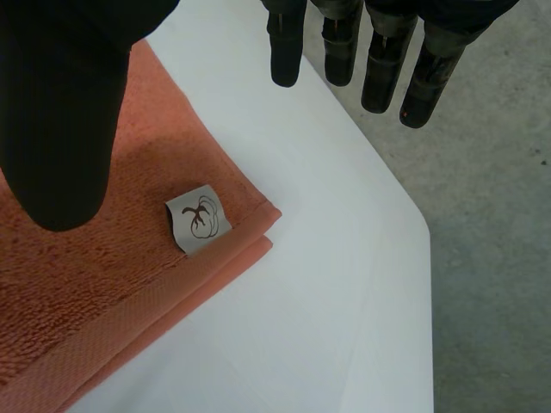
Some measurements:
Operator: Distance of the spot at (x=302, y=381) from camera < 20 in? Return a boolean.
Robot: True
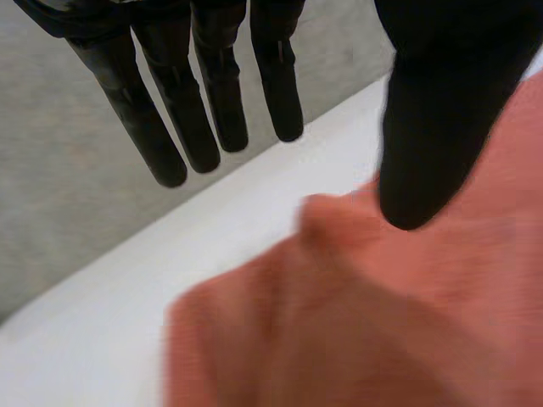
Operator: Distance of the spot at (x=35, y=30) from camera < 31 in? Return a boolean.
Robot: True
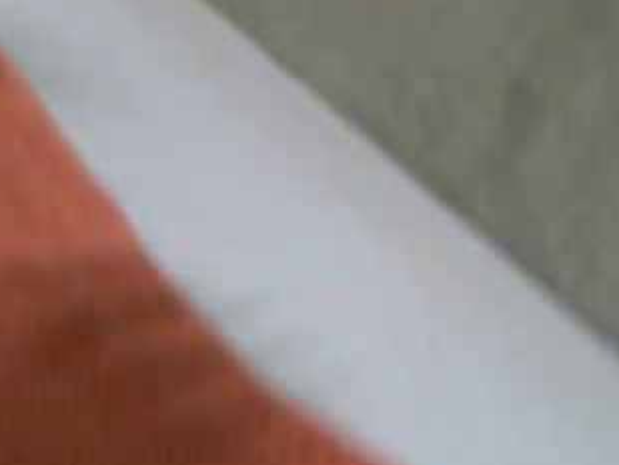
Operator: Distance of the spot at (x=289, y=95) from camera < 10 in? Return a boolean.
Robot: False
